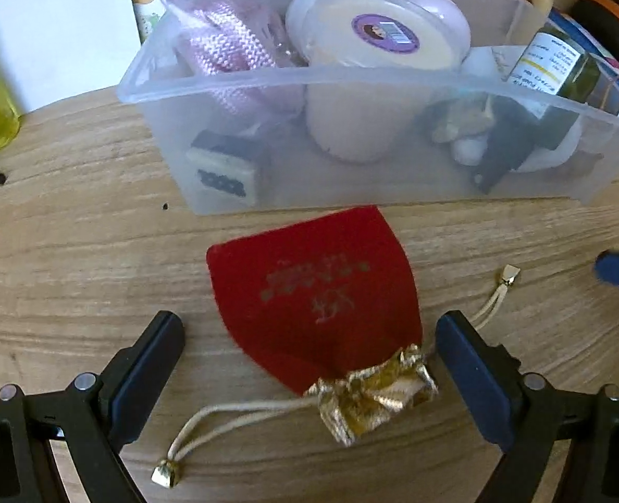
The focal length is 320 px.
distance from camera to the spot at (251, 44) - 10.0 cm.
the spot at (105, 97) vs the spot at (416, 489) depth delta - 8.7 cm.
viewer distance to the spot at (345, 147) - 10.8 cm.
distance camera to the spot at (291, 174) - 12.0 cm.
